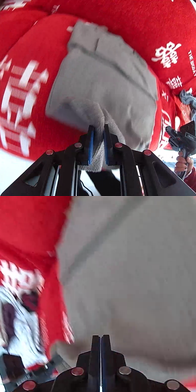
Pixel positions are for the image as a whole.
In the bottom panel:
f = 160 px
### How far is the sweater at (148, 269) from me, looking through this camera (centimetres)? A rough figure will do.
About 17 cm.

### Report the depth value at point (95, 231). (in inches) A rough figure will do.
About 11 in.

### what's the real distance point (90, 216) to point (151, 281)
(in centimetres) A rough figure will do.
About 22 cm.

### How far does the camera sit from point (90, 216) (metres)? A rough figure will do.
About 0.31 m.

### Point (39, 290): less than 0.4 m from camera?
No.

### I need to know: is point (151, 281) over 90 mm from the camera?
Yes.

